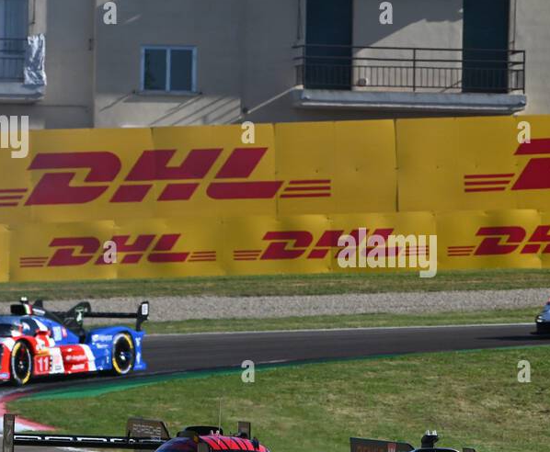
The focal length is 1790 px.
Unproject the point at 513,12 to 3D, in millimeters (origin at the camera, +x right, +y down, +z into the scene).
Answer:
(6391, -5731, 47987)

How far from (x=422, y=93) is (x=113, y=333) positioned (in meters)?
20.3

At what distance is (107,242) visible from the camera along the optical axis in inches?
1419

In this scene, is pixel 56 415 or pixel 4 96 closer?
pixel 56 415

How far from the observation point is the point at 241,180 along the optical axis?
3652 cm

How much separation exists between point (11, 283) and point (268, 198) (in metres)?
5.40

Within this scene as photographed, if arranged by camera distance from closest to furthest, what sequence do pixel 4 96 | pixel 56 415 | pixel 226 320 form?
pixel 56 415, pixel 226 320, pixel 4 96

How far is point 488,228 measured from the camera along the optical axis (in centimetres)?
3682

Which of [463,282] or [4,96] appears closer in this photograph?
[463,282]

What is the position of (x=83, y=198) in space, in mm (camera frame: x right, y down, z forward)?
(-3838, -538, 36328)

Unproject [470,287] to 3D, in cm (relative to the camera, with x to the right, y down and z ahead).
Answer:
(401, 125, 3668)

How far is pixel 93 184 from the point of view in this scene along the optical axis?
3633cm

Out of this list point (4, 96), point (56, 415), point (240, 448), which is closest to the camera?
point (240, 448)

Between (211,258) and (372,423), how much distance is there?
13.1 metres

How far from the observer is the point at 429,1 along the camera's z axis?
157 ft

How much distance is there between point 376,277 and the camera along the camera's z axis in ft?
124

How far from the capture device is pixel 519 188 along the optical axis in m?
36.5

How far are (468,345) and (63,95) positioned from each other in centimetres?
2020

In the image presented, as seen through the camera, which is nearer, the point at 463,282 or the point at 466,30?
the point at 463,282

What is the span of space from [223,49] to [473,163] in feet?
40.6

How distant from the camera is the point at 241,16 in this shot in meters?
47.4

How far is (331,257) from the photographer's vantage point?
3675 centimetres

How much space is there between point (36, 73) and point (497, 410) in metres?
24.6
